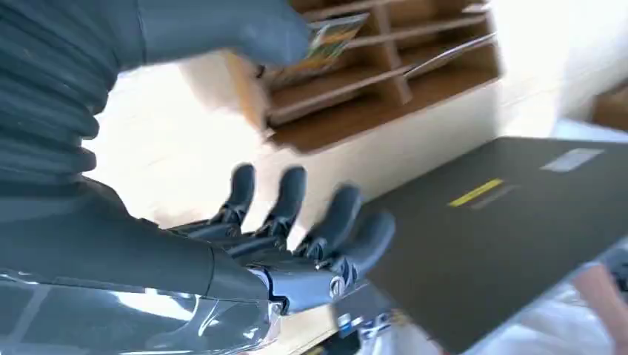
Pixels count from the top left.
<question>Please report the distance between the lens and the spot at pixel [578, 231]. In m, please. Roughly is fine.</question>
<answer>0.26 metres.</answer>
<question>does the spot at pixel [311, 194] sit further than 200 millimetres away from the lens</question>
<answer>Yep.</answer>
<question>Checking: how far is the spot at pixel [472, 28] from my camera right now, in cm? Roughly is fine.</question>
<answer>29 centimetres.</answer>
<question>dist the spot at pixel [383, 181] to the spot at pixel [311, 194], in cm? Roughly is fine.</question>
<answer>11 centimetres.</answer>
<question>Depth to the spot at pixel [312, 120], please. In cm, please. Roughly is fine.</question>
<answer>25 centimetres.</answer>
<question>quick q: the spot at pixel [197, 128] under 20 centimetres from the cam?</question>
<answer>Nope.</answer>
